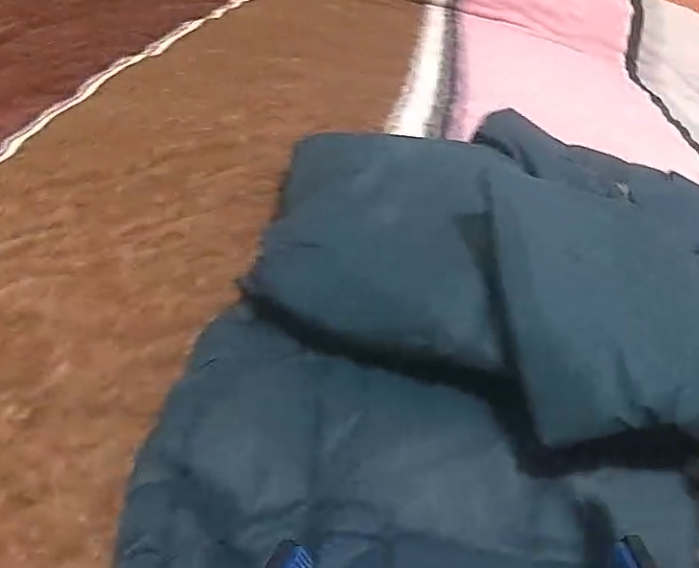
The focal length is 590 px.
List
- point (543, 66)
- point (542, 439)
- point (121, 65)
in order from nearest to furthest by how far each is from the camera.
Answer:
point (542, 439)
point (121, 65)
point (543, 66)

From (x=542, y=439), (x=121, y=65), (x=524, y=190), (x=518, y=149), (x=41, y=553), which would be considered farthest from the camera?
(x=121, y=65)

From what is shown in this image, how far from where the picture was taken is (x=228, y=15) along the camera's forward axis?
76.5 cm

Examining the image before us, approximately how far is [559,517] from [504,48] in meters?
0.86

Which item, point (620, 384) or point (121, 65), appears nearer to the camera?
point (620, 384)

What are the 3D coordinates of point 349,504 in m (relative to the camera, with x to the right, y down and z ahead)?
(-0.001, 0.077, 0.199)

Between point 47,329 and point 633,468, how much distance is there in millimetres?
294

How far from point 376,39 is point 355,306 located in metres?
0.62

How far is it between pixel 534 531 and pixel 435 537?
4.1 cm

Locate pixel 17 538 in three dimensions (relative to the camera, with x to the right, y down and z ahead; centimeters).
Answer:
(-13.9, 9.2, 19.7)

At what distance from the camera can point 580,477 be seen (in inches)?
8.82

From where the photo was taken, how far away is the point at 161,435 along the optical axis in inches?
8.19

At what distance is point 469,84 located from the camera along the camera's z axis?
68.9 cm

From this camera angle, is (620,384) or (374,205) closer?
(620,384)

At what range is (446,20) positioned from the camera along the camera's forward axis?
0.97 meters

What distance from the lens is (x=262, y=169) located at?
1.433 ft

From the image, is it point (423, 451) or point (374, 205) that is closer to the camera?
point (423, 451)

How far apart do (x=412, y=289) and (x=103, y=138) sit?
0.31 m

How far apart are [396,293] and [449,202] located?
0.07m

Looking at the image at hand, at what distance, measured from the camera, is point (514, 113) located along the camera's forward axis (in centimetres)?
50.8

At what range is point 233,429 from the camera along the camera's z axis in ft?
0.70

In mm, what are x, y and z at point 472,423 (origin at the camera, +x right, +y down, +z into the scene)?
(51, 57, 236)

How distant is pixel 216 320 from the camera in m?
0.27
